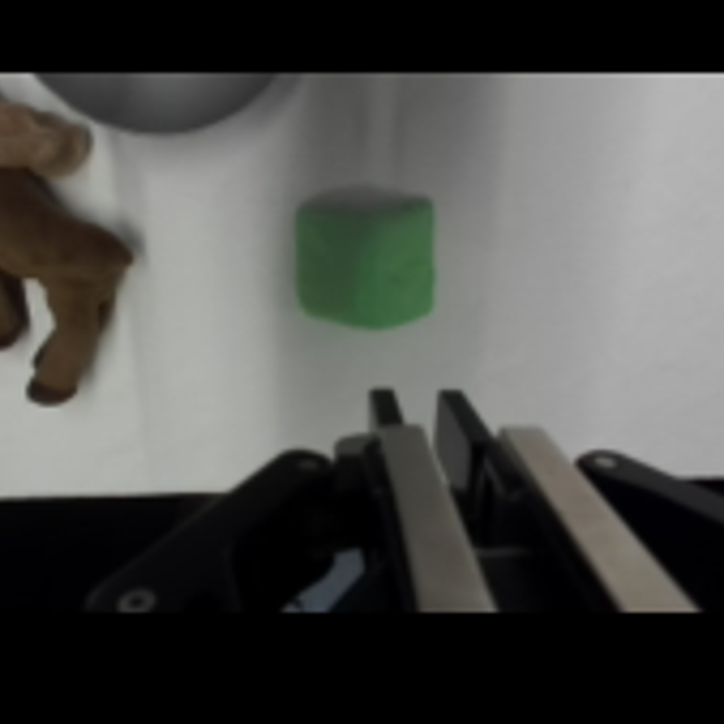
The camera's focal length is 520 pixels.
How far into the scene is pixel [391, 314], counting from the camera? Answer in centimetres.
36.1 cm.
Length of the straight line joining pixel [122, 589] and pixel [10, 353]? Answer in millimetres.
381 mm.
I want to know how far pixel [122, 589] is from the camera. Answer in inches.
3.0 in.
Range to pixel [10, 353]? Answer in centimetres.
37.5 cm.
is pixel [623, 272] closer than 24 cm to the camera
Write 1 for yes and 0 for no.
0
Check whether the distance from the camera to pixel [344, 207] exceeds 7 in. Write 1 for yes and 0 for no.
1
